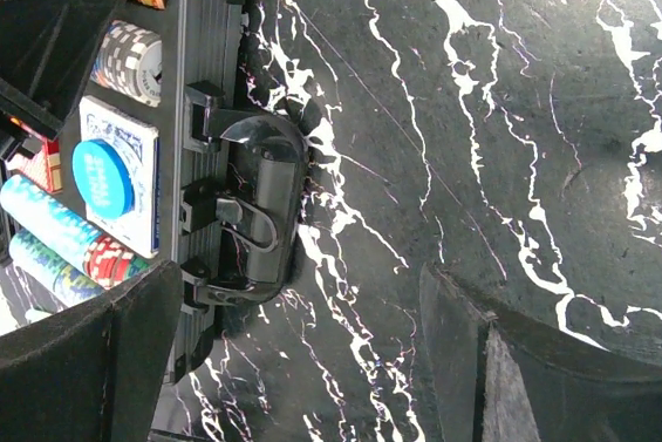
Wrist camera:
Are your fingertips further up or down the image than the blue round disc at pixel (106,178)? down
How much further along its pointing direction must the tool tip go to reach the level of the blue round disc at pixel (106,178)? about 12.6 cm
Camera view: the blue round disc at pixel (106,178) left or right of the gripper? left
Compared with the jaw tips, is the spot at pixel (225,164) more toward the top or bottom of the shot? top
